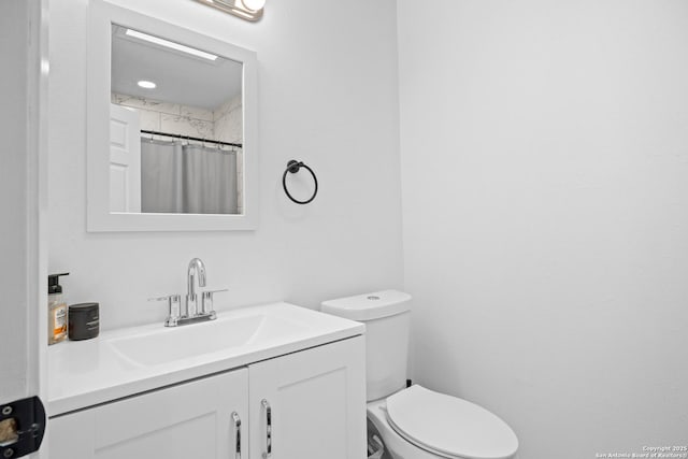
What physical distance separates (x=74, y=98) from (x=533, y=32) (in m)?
1.67

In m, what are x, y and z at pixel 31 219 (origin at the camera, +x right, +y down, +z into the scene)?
(-0.34, -0.01, 0.38)

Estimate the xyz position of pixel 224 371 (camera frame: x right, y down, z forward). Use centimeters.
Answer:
(-28, 33, 81)

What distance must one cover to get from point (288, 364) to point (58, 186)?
0.83 m

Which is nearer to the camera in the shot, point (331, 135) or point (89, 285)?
point (89, 285)

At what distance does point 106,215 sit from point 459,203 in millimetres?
1432

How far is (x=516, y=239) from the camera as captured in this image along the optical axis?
148 cm

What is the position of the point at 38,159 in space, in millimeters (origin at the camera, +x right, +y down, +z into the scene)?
(-339, -78, 385)

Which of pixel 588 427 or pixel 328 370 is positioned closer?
pixel 328 370

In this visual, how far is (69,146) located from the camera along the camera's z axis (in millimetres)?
1007

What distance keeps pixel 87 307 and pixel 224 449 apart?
0.55 meters

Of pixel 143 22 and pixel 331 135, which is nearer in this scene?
pixel 143 22

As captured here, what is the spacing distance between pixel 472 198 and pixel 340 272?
72 cm

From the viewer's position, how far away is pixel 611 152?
48.4 inches

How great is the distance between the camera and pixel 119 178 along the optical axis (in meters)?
1.10

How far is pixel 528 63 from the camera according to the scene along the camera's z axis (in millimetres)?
1439

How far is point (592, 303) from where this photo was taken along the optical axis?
127 cm

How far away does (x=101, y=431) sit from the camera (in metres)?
0.66

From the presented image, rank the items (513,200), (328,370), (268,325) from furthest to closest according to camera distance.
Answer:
(513,200) → (268,325) → (328,370)

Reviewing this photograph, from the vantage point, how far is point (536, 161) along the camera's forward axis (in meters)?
1.42

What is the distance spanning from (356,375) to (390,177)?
113 cm

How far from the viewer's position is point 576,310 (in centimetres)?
131

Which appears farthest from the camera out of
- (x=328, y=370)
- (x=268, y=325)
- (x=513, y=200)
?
(x=513, y=200)
